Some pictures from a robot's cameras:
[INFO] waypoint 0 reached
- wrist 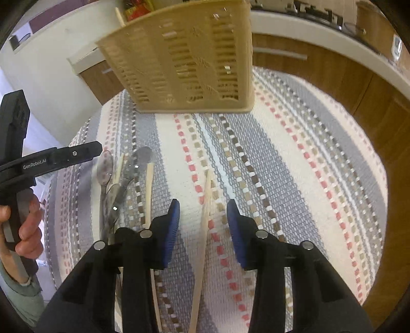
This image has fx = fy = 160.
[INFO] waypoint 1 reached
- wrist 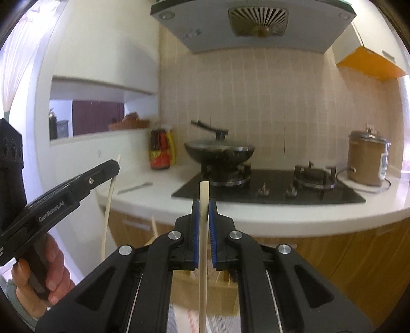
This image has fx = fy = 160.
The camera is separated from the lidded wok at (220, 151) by 54 centimetres.
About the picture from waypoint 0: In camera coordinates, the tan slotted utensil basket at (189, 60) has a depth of 14 centimetres.
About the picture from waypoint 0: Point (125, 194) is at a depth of 17 centimetres.
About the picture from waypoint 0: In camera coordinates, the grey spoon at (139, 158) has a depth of 19 centimetres.
